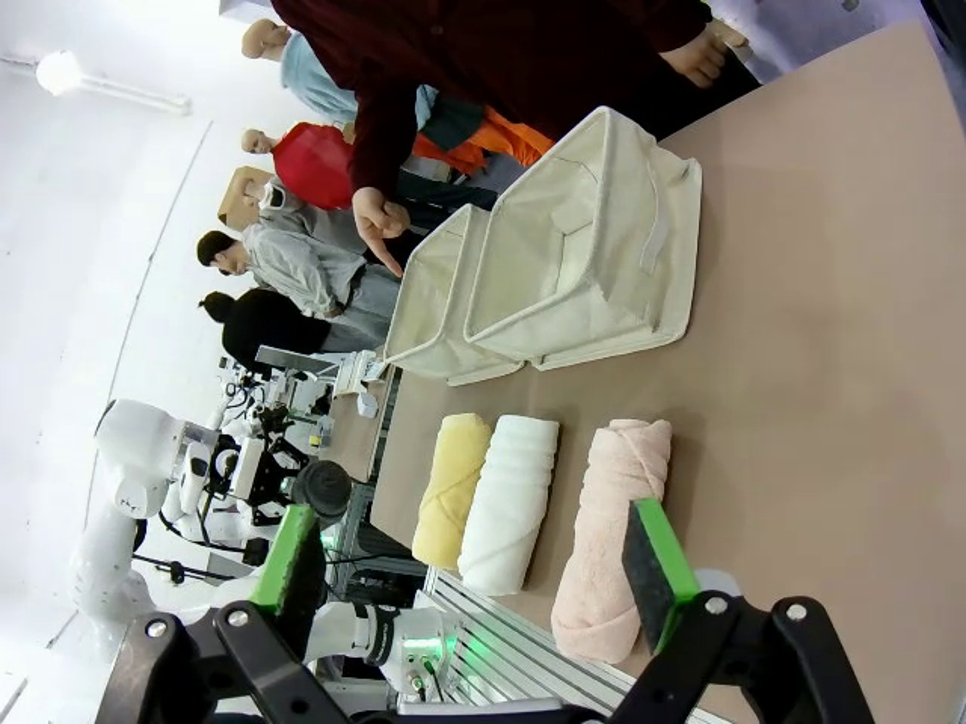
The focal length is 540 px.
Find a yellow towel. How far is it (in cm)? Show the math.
Location: (461, 441)
Edge pixels: (430, 565), (470, 413)
Size in the image = √((470 − 430)² + (565 − 413)²) = 157 px
Real size ≈ 22.5 cm
Depth = focal length × real size / size in the image = 540 × 22.5 / 157 = 77.4 cm
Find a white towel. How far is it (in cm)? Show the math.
Location: (507, 509)
Edge pixels: (484, 593), (533, 418)
Size in the image = √((533 − 484)² + (593 − 418)²) = 182 px
Real size ≈ 21.1 cm
Depth = focal length × real size / size in the image = 540 × 21.1 / 182 = 62.6 cm
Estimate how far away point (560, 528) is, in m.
0.60
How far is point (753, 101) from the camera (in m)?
0.49
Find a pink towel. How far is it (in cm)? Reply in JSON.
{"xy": [595, 622], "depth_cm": 41.1}
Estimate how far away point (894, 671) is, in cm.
23.4
